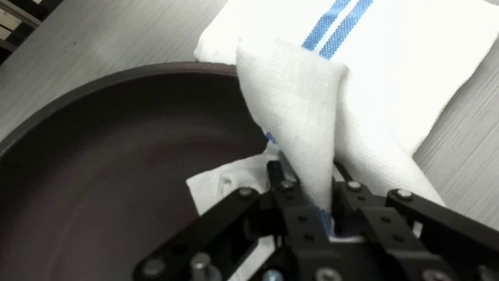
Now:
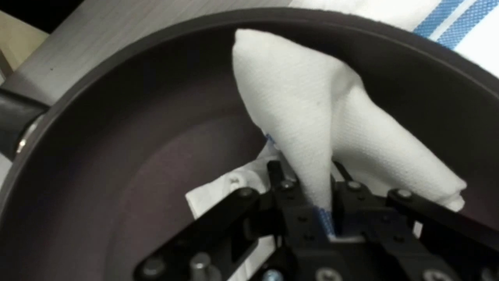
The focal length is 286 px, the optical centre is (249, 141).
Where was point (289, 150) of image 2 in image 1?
moved
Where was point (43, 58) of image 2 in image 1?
out of view
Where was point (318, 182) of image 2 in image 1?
moved
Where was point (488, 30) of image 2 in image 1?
[338, 60]
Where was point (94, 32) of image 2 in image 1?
[21, 86]
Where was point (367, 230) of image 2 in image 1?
on the gripper
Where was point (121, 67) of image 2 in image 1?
[47, 117]
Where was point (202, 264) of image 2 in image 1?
on the gripper
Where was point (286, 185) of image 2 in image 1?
on the gripper
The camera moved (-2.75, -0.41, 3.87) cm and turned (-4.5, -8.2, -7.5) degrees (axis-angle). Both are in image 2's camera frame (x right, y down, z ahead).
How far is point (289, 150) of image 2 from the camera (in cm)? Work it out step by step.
Same point in image 1: it moved, so can't triangulate
Estimated depth ≈ 13.3 cm
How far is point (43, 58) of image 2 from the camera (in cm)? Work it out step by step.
Same point in image 1: out of view, so can't triangulate
Estimated depth ≈ 24.3 cm
